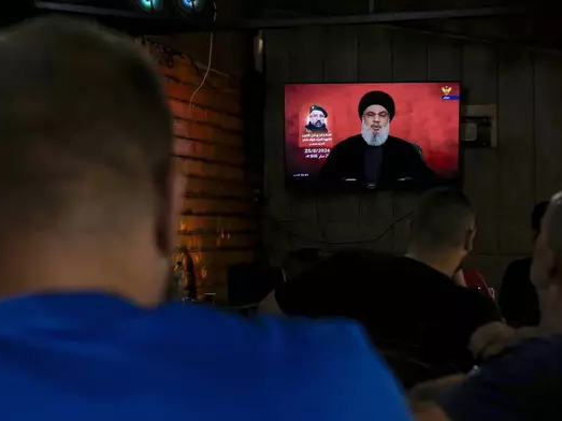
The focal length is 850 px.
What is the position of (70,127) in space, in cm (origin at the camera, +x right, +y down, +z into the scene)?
(-15, -6, 61)

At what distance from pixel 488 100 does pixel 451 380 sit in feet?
12.8

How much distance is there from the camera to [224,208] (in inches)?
193

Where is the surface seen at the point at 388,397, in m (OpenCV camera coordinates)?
(0.08, 0.14, 0.64)

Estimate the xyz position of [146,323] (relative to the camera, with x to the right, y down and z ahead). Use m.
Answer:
(-0.09, 0.08, 0.60)

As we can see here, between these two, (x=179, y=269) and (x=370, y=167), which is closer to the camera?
(x=179, y=269)

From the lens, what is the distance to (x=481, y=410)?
1257mm

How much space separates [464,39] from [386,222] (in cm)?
123

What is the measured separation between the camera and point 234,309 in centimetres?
393

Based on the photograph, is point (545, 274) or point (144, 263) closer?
point (144, 263)

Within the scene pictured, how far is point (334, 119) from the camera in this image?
195 inches

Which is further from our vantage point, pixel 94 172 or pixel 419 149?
pixel 419 149

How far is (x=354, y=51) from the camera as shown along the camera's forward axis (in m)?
5.29

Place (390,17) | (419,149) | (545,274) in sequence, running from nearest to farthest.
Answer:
(545,274)
(390,17)
(419,149)

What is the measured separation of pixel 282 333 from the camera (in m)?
0.63

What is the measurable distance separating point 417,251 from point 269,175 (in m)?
2.91

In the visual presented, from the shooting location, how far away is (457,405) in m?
1.28

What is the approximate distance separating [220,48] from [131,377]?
179 inches

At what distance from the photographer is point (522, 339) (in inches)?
53.4

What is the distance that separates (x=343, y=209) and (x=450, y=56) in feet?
3.79

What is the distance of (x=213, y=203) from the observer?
4750 mm

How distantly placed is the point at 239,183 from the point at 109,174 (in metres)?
4.54

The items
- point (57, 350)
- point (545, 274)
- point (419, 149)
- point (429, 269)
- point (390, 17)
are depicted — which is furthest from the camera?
point (419, 149)
